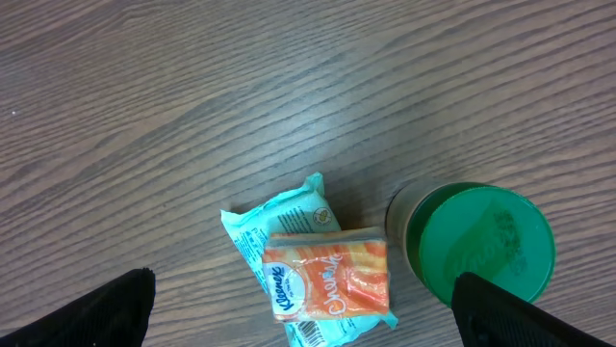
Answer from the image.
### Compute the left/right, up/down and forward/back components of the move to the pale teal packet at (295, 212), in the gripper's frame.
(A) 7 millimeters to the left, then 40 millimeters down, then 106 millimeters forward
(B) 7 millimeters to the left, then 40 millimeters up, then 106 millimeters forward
A

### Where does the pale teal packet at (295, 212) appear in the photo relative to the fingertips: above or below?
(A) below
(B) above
B

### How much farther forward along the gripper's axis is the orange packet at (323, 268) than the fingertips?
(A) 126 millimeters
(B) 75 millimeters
B

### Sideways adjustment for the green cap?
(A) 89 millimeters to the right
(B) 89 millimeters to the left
A

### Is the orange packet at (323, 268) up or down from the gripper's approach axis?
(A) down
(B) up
A

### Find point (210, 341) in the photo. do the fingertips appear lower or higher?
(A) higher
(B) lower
A

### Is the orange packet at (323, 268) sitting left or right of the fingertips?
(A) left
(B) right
B

